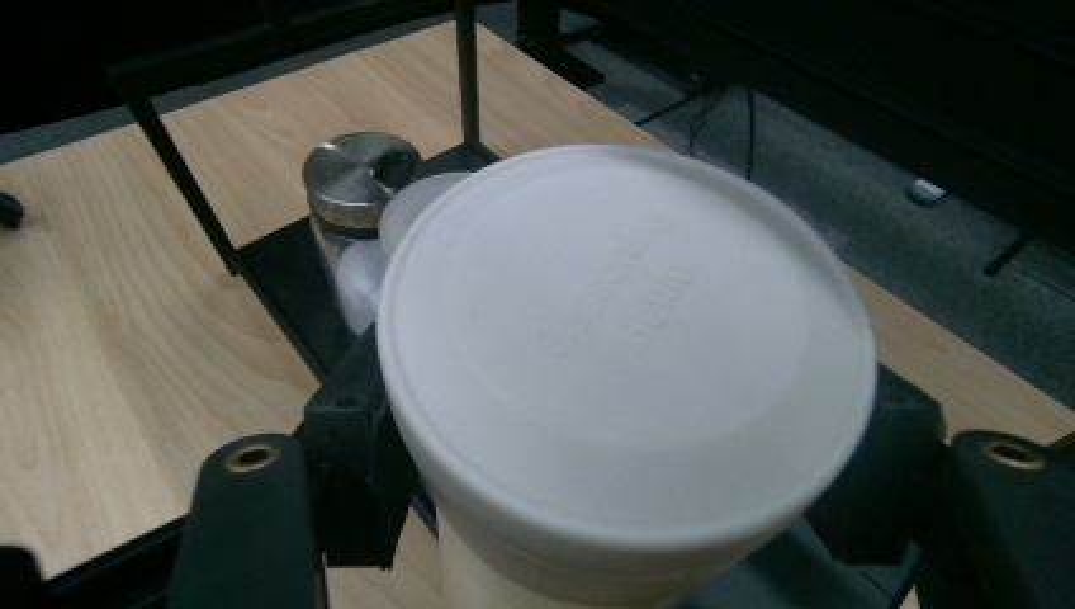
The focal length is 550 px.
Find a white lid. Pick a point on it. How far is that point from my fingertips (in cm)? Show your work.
Where the fingertips would meet: pixel (580, 337), depth ≈ 11.2 cm
White lid: pixel (624, 338), depth ≈ 7.1 cm
Ahead = object depth − fingertip depth = 7.1 − 11.2 = -4.1 cm
Right of the fingertips ≈ 0.2 cm
Down from the fingertips ≈ -0.2 cm
Distance = √(ahead² + right² + down²) = √((-4.1)² + 0.2² + (-0.2)²) = 4.1 cm
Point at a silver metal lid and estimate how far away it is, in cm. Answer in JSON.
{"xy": [361, 166], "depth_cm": 23.7}
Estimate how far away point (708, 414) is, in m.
0.065
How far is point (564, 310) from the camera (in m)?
0.073
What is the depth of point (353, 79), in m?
0.486
